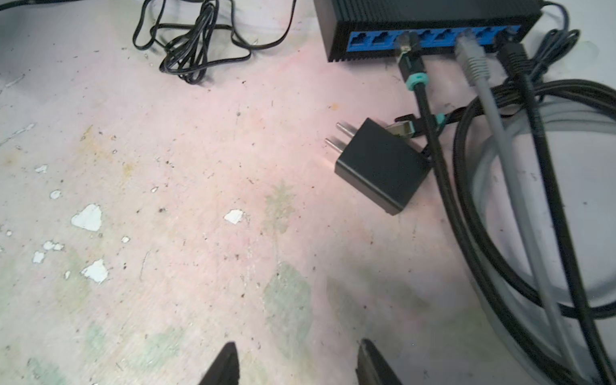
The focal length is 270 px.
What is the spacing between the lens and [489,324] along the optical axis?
16.9 cm

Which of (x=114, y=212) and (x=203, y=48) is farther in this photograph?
(x=203, y=48)

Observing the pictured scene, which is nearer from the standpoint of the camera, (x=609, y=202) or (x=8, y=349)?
(x=8, y=349)

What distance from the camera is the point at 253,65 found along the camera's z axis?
21.9 centimetres

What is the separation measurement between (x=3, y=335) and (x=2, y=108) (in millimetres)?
159

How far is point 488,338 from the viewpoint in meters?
0.167

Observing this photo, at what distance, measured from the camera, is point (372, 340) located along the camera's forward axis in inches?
6.46

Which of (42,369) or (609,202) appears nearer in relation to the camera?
(42,369)

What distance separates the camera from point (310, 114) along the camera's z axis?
0.679 ft

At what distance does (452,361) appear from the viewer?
163mm

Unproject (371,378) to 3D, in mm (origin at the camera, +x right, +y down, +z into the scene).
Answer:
(17, 49, 76)

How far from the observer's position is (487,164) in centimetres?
17.6

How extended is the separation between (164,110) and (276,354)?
0.592ft

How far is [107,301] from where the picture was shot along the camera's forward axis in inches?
6.49

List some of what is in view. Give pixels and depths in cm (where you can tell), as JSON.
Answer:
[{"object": "table", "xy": [194, 198], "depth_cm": 18.6}, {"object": "knotted cord", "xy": [190, 39]}]

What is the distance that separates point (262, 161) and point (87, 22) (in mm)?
197

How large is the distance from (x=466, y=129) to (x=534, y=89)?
0.193ft

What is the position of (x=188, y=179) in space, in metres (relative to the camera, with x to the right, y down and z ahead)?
(-0.085, -0.008, 0.190)
